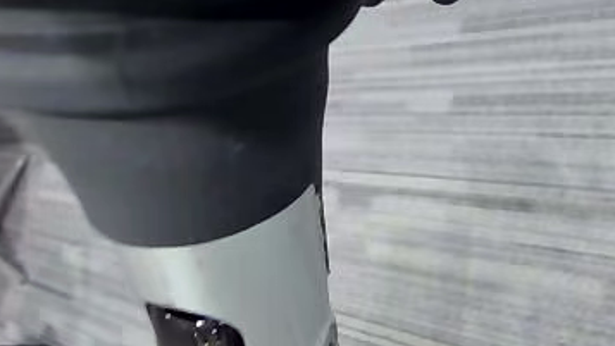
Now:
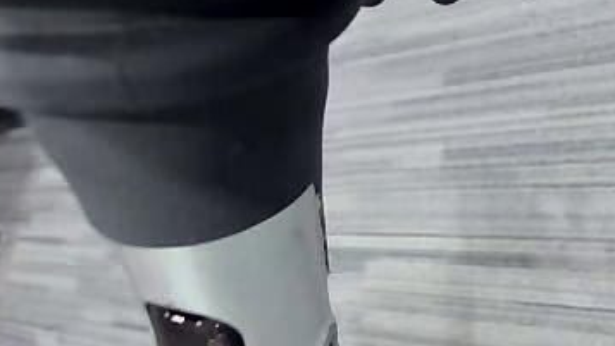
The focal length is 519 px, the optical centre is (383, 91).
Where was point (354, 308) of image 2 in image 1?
[358, 240]
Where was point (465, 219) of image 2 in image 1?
[469, 163]
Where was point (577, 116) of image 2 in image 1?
[587, 68]
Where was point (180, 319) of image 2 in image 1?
on the gripper
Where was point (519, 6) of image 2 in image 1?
out of view
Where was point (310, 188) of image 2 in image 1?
on the gripper
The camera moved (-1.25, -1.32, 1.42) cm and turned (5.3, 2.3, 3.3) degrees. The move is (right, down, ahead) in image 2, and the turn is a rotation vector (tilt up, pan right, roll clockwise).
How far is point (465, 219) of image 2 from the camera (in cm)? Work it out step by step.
Same point in image 1: (469, 163)
Lens distortion: small
Without the rotation = (469, 163) rotated by (-5.3, -2.3, -3.3) degrees = (454, 208)
Disparity in x = 454 - 465 = -11 px
Pixels from centre = 454 - 383 = 71 px
Depth = (focal length * move right - pixels from centre * move ahead) / disparity = (519 * (-1.25) - 71 * 1.42) / (-11) = (-648.75 - 100.82) / (-11) = -749.57 / (-11) = 68.1 cm
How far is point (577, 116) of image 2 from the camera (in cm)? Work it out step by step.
Same point in image 1: (587, 68)
Lens distortion: small
Without the rotation = (587, 68) rotated by (-5.3, -2.3, -3.3) degrees = (563, 105)
Disparity in x = 563 - 577 = -14 px
Pixels from centre = 563 - 383 = 180 px
Depth = (focal length * move right - pixels from centre * move ahead) / disparity = (519 * (-1.25) - 180 * 1.42) / (-14) = (-648.75 - 255.6) / (-14) = -904.35 / (-14) = 64.6 cm
